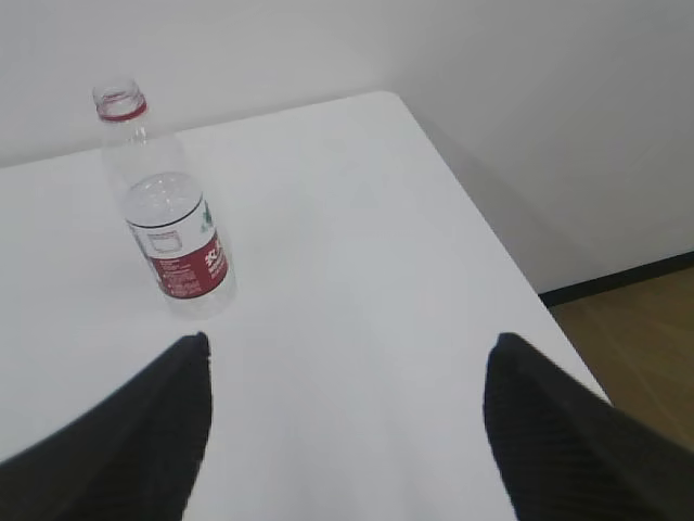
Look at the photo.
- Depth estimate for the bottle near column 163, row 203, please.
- 0.392 m
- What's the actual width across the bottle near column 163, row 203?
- 0.058 m
